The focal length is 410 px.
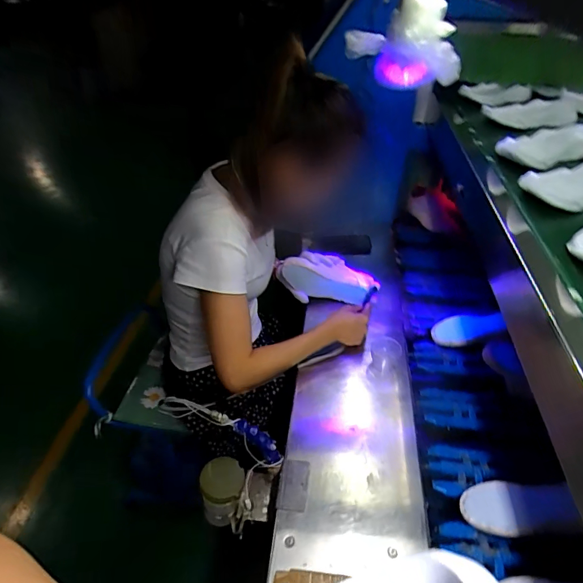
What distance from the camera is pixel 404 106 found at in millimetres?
967

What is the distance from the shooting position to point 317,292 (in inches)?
38.70

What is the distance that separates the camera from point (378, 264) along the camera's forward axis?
1299 millimetres

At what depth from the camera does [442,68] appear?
0.652 metres

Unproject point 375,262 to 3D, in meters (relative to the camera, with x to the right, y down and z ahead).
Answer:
(0.261, -0.085, 1.270)

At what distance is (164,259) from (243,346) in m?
0.222

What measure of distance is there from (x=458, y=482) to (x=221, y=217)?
0.617 meters

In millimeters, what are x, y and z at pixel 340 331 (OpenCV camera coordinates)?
(103, 86, 850)

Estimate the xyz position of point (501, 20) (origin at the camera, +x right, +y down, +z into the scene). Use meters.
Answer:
(0.484, -0.619, 0.968)

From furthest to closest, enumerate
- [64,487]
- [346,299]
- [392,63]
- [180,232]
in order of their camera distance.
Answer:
[64,487]
[346,299]
[180,232]
[392,63]

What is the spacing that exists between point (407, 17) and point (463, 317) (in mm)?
599

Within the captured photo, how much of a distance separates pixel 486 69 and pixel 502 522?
3.444 feet

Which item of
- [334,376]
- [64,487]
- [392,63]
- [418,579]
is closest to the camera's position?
[418,579]

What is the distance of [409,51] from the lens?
630 millimetres

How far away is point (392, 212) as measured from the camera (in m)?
1.344

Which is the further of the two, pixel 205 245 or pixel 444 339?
pixel 444 339

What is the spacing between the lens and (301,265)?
3.178 ft

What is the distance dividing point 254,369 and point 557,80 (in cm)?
107.4

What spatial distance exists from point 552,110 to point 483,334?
20.57 inches

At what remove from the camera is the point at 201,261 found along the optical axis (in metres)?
0.711

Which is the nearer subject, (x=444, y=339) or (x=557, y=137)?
(x=557, y=137)

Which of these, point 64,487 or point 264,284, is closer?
point 264,284

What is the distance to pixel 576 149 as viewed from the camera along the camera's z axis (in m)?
0.759
